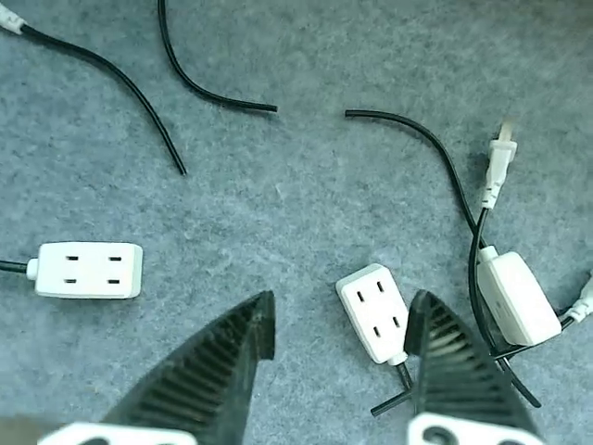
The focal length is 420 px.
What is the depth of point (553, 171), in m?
0.27
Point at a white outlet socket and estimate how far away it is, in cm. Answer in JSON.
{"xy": [374, 312], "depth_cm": 23.6}
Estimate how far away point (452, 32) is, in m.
0.27
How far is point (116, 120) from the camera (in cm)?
25.3
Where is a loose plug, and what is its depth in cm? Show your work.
Pixel: (501, 157)
Edge pixels: (482, 205), (510, 127)
Size in the image = sqrt((510 - 482)^2 + (205 - 127)^2) = 83 px
Real size: about 4.9 cm
Distance = focal length * real size / size in the image = 420 * 4.9 / 83 = 24.8 cm
